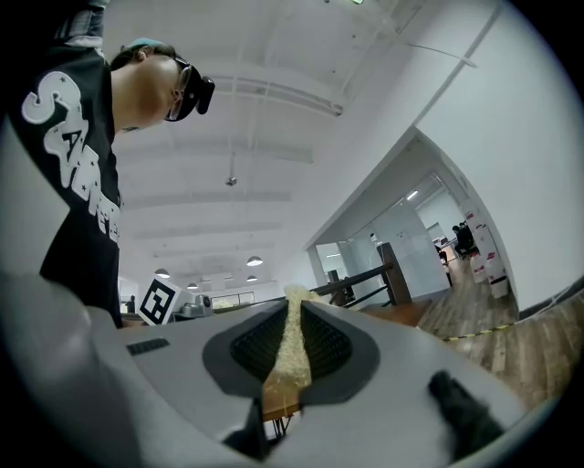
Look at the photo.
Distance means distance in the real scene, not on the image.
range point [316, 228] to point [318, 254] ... 123 cm
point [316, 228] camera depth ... 306 cm
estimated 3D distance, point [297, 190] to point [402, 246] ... 317 cm
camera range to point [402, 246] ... 290 cm
